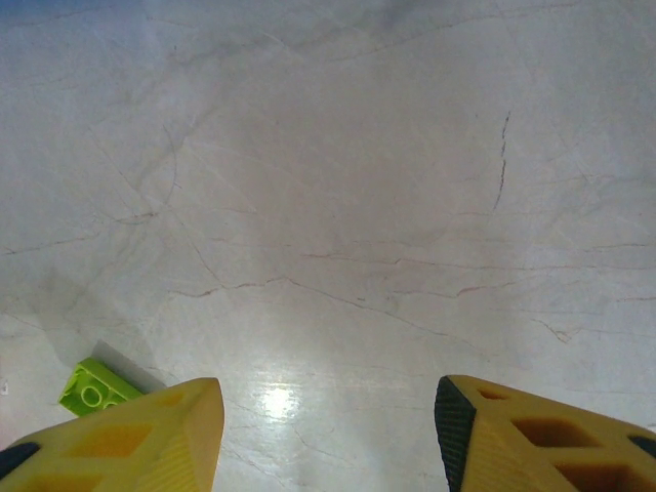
How far should I advance the hand so its fingertips are level with the lime green lego located at column 94, row 388, in inches?

4.1 inches.

Is the lime green lego located at column 94, row 388 left or right of the robot hand?

Left.

